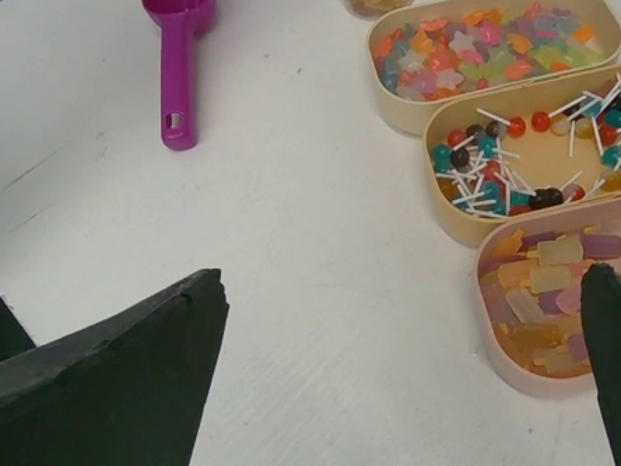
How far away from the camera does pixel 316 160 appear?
1.493 ft

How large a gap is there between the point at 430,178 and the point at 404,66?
0.10 meters

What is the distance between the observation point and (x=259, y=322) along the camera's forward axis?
0.40 m

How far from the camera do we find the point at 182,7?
542 mm

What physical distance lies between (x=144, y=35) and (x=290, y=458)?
39.1 cm

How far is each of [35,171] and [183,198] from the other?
12.7 centimetres

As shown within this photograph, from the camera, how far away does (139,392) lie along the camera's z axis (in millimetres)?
107

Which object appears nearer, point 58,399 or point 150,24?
point 58,399

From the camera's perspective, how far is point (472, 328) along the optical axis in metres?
0.37

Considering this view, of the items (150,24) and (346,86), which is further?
(150,24)

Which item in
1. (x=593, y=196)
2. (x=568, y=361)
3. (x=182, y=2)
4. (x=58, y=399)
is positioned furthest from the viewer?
(x=182, y=2)

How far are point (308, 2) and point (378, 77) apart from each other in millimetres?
156

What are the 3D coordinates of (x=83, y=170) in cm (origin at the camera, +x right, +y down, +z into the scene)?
(-17.1, -4.9, 49.3)

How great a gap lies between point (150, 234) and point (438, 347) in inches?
8.62

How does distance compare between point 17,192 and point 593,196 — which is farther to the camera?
point 17,192

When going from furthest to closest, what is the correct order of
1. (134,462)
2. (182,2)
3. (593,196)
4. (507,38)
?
(182,2) > (507,38) > (593,196) > (134,462)

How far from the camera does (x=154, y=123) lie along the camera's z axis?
0.50m

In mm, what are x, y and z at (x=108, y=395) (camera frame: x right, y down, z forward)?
(-29, 24, 97)

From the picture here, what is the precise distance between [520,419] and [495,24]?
0.30 metres

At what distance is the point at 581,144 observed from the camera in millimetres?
409

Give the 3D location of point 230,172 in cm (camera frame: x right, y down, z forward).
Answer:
(-5.8, -4.5, 46.4)

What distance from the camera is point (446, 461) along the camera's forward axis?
0.34 metres

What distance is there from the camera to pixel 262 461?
35.8cm
